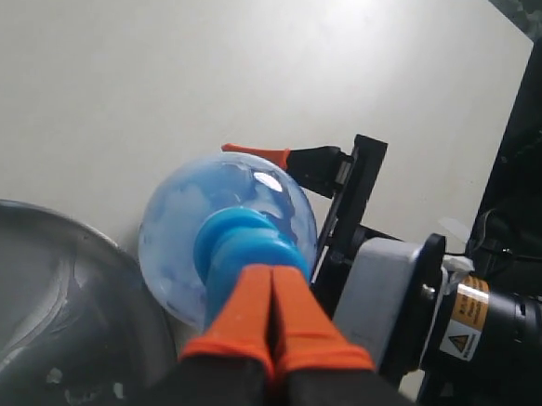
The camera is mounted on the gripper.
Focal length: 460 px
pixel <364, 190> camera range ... 26.3 centimeters
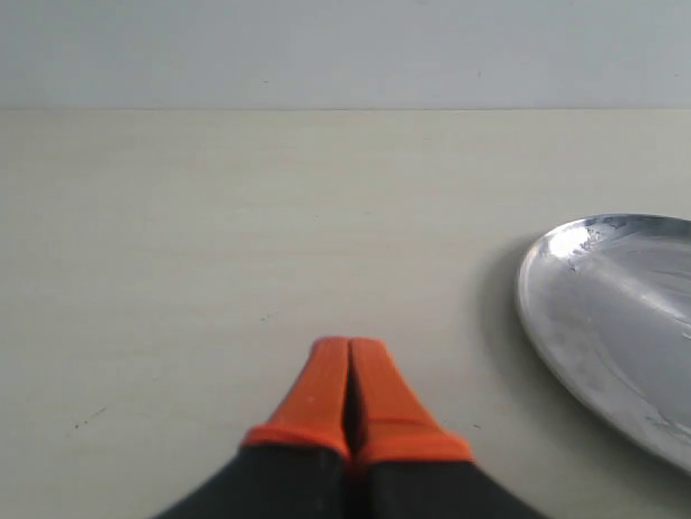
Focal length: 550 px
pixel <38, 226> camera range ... 44.5 centimeters
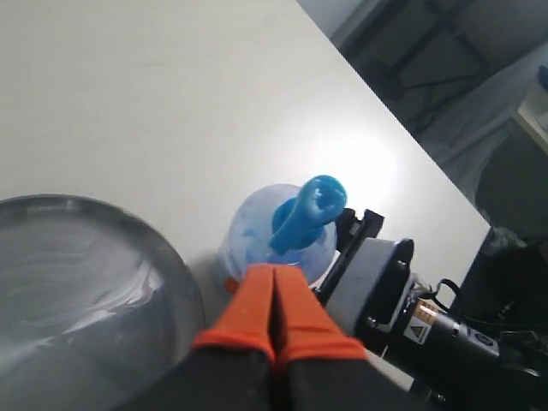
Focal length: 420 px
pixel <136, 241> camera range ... 43.9 centimeters
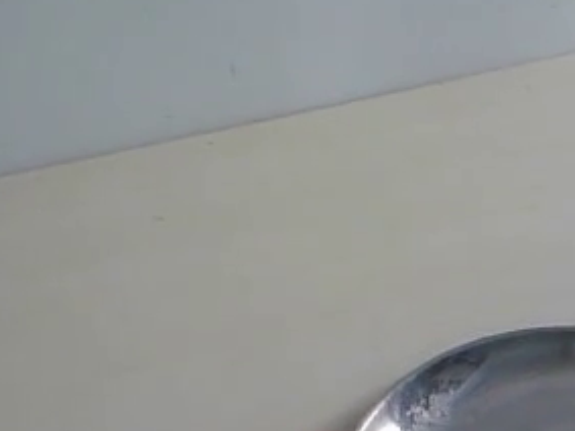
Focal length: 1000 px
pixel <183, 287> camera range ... 56.7 centimeters
